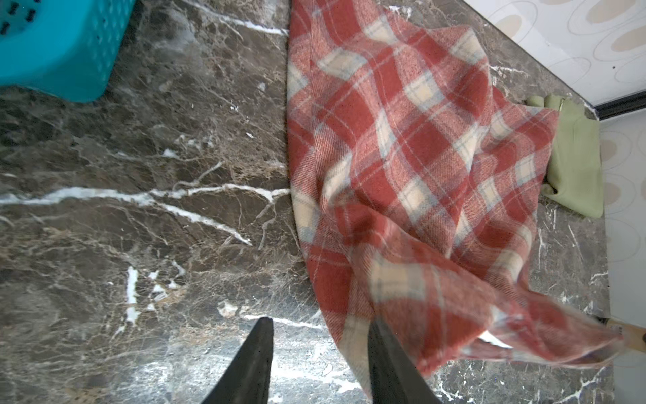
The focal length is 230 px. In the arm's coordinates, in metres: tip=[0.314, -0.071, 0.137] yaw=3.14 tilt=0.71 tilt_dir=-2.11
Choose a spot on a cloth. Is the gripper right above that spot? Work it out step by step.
Cloth: pixel (418, 159)
Going straight down, the gripper lands at: (262, 276)
Gap right in the image ≈ 0.178 m
Gap up in the image ≈ 0.119 m
Image right, in the arm's axes = (cos(yaw), sin(yaw)) = (cos(3.14), sin(3.14)) = (-1.000, 0.002)
Image up, in the arm's axes = (-sin(yaw), cos(yaw)) = (-0.002, -1.000)
Move = gap right × image right + gap up × image up = 0.178 × (-1.000, 0.002) + 0.119 × (-0.002, -1.000) = (-0.178, -0.119) m
Target = tip + move = (0.314, -0.071) + (-0.178, -0.119) = (0.136, -0.190) m
Distance to move = √((-0.178)² + (-0.119)²) = 0.214 m
Lined up (within 0.02 m)? 0.214 ≥ 0.02, so no
